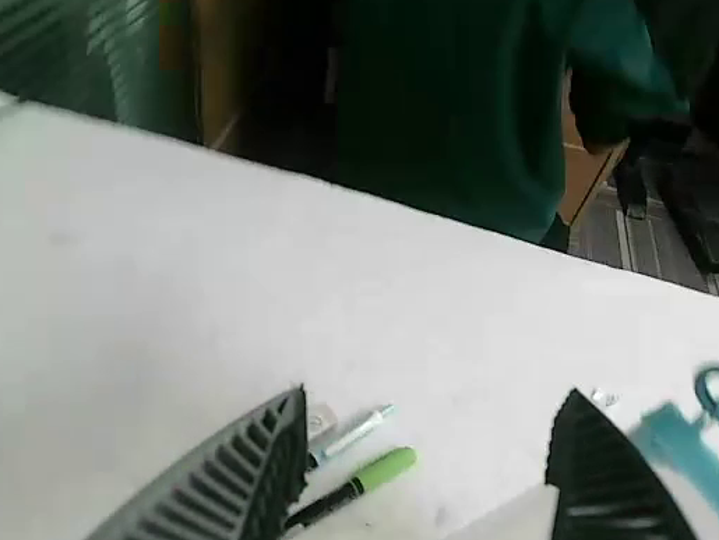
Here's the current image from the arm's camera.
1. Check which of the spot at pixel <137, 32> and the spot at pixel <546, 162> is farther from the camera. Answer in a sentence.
Between the spot at pixel <137, 32> and the spot at pixel <546, 162>, the object deeper in the scene is the spot at pixel <137, 32>.
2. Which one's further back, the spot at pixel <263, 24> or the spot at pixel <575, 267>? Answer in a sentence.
Checking the spot at pixel <263, 24> against the spot at pixel <575, 267>, the farther from the camera turns out to be the spot at pixel <263, 24>.
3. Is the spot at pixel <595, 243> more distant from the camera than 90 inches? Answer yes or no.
no
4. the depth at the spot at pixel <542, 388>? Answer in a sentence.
Seen from the camera, the spot at pixel <542, 388> lies at a depth of 17.2 inches.
